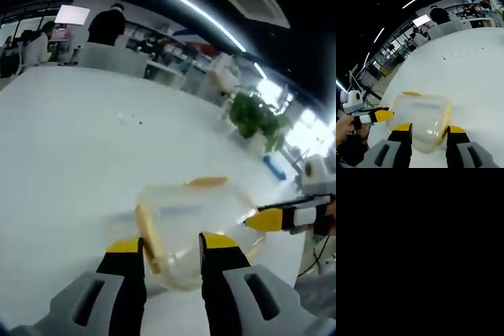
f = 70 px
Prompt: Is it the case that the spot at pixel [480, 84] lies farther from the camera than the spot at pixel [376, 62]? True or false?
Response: false

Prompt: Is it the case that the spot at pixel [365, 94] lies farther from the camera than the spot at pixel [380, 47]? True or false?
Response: false

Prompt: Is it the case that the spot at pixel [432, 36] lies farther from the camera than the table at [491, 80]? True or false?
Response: true

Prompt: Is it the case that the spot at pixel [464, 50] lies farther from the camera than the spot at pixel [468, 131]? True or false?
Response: true

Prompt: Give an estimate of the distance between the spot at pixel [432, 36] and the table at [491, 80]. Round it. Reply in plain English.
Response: They're about 88 cm apart.

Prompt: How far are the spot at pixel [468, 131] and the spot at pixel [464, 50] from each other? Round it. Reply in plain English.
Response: Around 34 cm.

